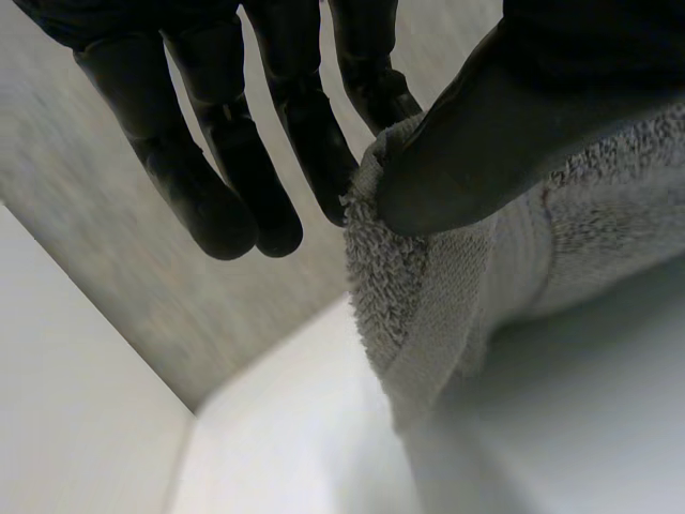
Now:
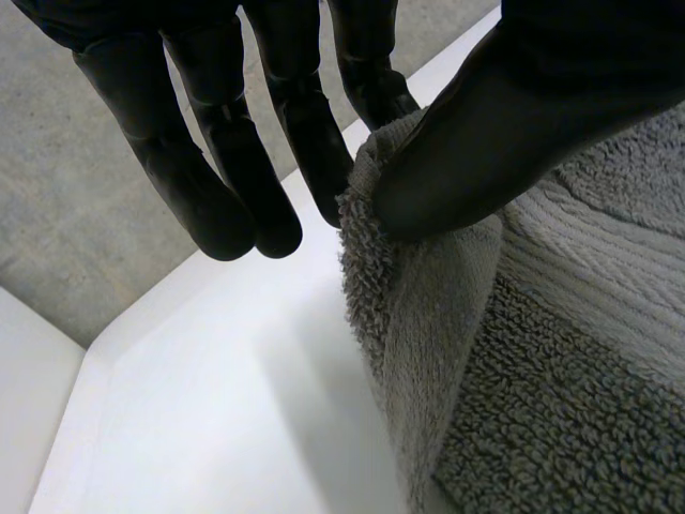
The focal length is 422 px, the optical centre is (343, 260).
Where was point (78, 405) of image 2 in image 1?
[191, 470]
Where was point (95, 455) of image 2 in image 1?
out of view
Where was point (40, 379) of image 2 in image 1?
[162, 441]
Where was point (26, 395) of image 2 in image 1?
[153, 455]
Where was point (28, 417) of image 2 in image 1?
[153, 475]
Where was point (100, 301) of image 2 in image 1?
[210, 372]
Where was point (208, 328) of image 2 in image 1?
[310, 418]
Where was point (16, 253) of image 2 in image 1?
[153, 327]
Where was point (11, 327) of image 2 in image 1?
[144, 391]
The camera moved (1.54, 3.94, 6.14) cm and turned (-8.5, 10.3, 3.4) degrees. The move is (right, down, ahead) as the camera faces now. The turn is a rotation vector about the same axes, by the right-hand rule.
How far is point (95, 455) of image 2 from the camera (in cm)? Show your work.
Same point in image 1: out of view, so can't triangulate
Estimated depth ~ 32.5 cm
